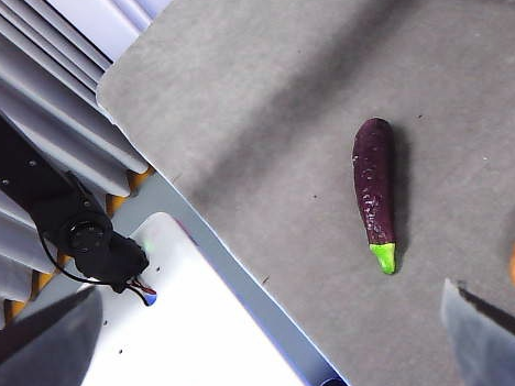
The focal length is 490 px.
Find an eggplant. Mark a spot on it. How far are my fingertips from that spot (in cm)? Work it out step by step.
Where the fingertips would meet: pixel (278, 297), depth: about 13.4 cm
Eggplant: pixel (374, 145), depth: about 50.5 cm
Ahead = object depth - fingertip depth = 50.5 - 13.4 = 37.1 cm
Right of the fingertips: about 9.7 cm
Down from the fingertips: about -8.3 cm
Straight-line distance = sqrt(ahead^2 + right^2 + down^2) = sqrt(37.1^2 + 9.7^2 + (-8.3)^2) = 39.2 cm
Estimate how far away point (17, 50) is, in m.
1.41
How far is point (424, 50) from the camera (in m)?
0.58
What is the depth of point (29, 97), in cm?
150.1
